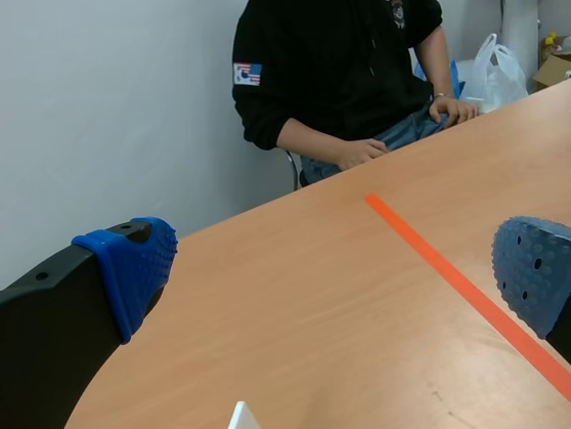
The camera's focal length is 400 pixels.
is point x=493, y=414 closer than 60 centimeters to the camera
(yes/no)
Yes.

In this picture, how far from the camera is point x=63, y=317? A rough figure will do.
Looks like 8 centimeters.

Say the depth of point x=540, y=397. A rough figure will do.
31 centimeters.

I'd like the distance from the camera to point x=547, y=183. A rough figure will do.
Roughly 51 centimeters.

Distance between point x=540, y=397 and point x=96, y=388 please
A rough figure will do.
They're about 44 centimeters apart.

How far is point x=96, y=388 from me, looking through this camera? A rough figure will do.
Looks like 45 centimeters.

